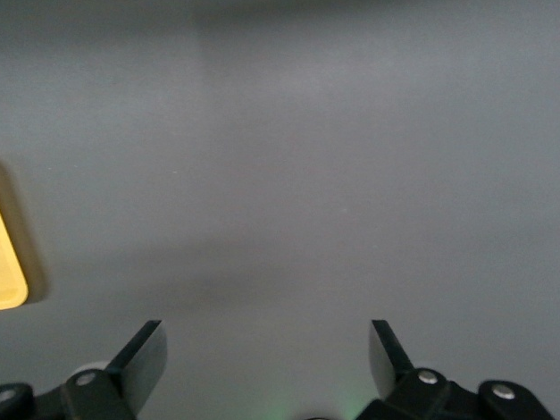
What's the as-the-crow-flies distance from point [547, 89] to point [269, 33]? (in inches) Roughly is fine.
18 in
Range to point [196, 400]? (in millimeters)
669 mm
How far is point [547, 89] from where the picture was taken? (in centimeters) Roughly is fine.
55 cm
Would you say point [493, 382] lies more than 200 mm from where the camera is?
No
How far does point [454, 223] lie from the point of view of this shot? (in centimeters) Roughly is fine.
60 cm
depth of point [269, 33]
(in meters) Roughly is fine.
0.53 m
